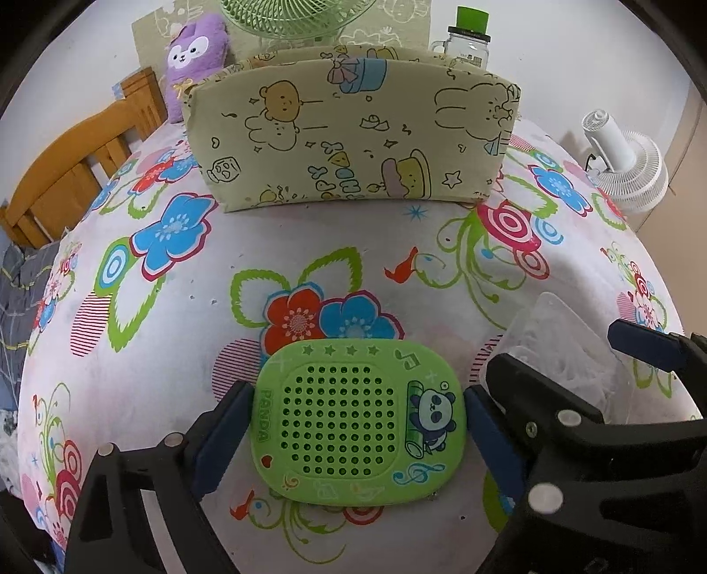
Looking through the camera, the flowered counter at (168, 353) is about 0.123 m away.
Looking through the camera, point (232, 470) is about 0.096 m away.
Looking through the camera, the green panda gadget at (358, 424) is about 0.101 m away.
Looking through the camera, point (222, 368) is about 0.120 m away.
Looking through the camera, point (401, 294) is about 0.140 m away.
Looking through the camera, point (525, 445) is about 0.061 m away.
